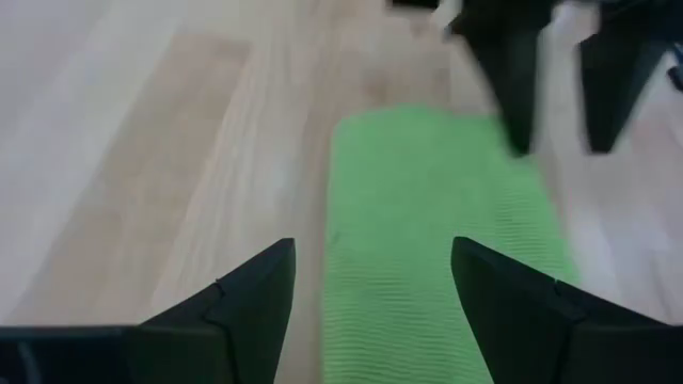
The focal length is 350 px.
The distance from the camera to the spot at pixel (118, 239) is 15.4 cm.
When the spot at pixel (143, 191) and the spot at pixel (226, 132) are compared by distance to the camera, the closer is the spot at pixel (143, 191).
The camera is separated from the spot at pixel (327, 256) by 16.6 cm.
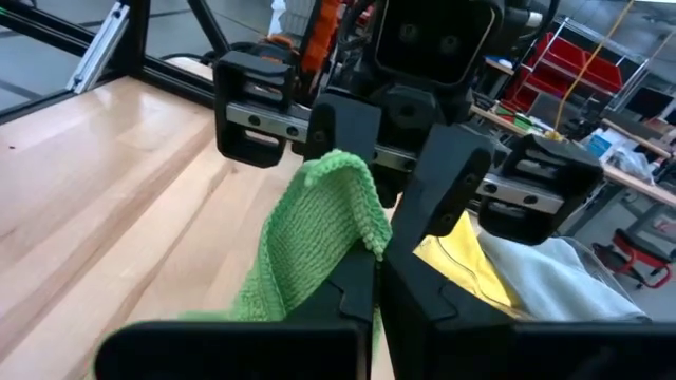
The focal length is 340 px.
The distance from the camera to the spot at pixel (548, 114) is 259.0 cm.
When the spot at pixel (7, 194) and the spot at pixel (268, 148) are compared by distance to the camera, the closer is the spot at pixel (268, 148).
The camera is separated from the spot at pixel (239, 18) by 411.1 cm.
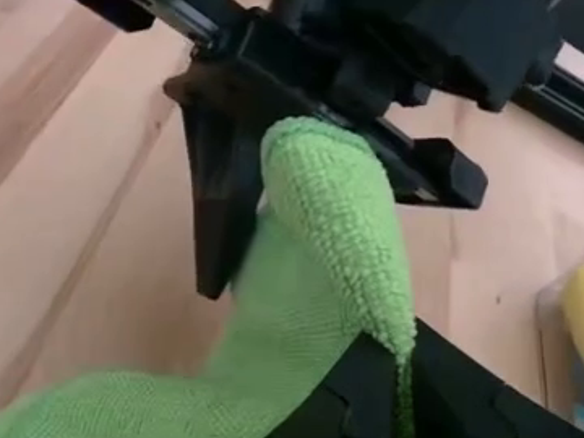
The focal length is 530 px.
The distance from the camera to the spot at pixel (77, 159) is 25.9 cm.
When the spot at pixel (39, 122) and the spot at pixel (364, 356) are compared by distance to the camera, the closer is the spot at pixel (364, 356).
The camera is separated from the spot at pixel (513, 341) by 30.4 cm.
